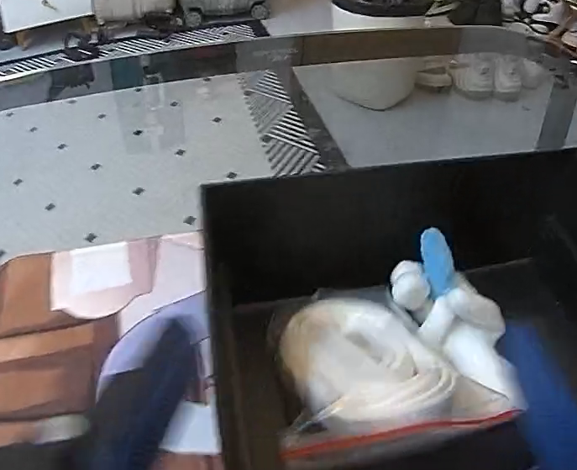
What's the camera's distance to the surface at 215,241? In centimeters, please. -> 19.6 centimeters.
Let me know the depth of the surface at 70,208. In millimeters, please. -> 308 millimeters.
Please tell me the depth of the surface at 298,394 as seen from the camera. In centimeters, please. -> 19.2 centimeters.
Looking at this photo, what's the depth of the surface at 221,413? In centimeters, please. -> 12.7 centimeters.
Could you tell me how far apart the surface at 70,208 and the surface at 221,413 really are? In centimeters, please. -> 22.6 centimeters.
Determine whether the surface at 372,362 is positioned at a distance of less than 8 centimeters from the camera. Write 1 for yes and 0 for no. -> 0
